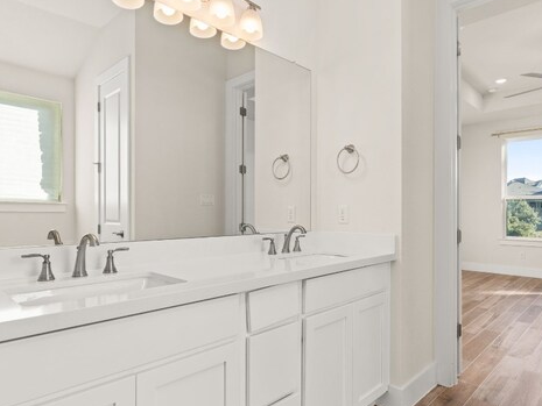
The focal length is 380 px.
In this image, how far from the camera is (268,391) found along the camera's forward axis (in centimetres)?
136

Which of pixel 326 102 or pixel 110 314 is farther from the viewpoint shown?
pixel 326 102

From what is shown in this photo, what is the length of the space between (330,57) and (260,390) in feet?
6.24

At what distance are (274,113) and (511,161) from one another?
5.51 metres

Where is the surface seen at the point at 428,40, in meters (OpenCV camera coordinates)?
(0.93, -0.97, 2.26)

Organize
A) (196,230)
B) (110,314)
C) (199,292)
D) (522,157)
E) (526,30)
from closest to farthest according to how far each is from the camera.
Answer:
(110,314) < (199,292) < (196,230) < (526,30) < (522,157)

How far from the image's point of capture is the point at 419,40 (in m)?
2.16

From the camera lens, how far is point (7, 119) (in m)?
1.31

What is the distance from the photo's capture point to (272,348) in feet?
4.52

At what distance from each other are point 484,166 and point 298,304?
608cm

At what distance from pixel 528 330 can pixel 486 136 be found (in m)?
4.01

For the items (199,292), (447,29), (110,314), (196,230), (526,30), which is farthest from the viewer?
(526,30)

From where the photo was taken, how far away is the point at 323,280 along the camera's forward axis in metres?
1.60

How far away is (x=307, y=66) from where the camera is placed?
2402mm

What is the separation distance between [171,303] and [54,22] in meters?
1.15

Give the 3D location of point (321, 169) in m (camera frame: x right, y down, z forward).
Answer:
(0.32, -0.21, 2.40)

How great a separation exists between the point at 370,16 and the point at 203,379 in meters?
2.01

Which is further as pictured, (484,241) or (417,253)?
(484,241)

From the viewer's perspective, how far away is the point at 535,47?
399 centimetres

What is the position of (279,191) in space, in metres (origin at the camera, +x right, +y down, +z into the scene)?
(0.05, -0.07, 2.27)

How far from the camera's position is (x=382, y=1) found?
2081mm

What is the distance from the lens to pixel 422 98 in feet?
7.20

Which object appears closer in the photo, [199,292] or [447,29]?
[199,292]
